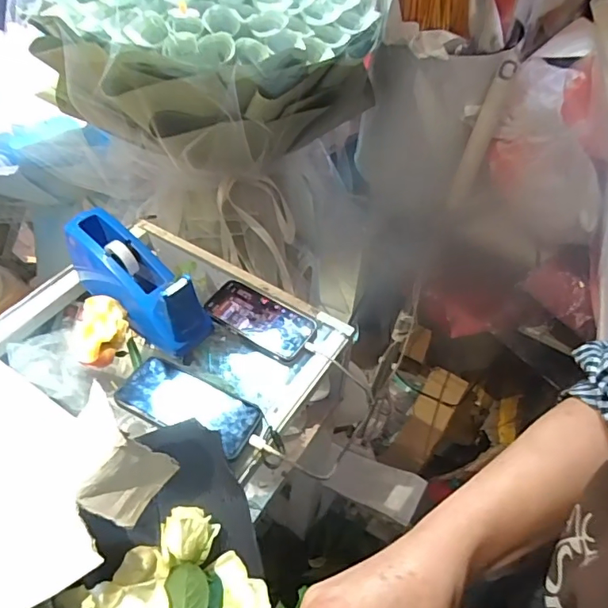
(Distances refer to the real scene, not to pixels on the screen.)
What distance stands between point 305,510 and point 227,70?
0.932m

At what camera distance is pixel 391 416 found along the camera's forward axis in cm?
115.0

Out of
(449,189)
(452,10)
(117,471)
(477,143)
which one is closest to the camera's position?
(117,471)

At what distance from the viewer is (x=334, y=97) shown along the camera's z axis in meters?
0.671

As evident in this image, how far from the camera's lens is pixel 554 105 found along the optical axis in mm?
738

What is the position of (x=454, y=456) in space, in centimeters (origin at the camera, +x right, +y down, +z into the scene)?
(39.6, 40.1, 128.7)

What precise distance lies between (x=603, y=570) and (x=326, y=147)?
0.979 meters

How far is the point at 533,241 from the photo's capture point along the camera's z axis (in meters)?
0.798

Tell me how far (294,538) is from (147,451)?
0.862 metres

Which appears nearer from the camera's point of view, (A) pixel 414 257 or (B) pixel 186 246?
(B) pixel 186 246

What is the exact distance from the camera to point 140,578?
437 mm

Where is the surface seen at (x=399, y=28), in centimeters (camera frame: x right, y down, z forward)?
(13.3, -38.1, 68.1)

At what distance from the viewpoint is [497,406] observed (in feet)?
4.077

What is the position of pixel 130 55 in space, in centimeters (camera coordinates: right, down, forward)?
(-19.6, -28.0, 54.8)

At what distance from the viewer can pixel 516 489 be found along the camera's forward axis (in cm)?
29.6

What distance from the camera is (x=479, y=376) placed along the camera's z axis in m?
1.260

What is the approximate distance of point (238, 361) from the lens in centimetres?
61.3

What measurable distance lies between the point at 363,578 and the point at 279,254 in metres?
0.584

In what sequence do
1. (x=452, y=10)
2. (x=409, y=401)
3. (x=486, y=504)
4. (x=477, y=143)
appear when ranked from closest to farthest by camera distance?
(x=486, y=504) < (x=452, y=10) < (x=477, y=143) < (x=409, y=401)

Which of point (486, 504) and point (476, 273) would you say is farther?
point (476, 273)

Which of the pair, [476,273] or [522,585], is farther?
[476,273]

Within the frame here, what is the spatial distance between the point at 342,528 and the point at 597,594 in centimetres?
105.4

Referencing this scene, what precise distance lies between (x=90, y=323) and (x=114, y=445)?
212 mm
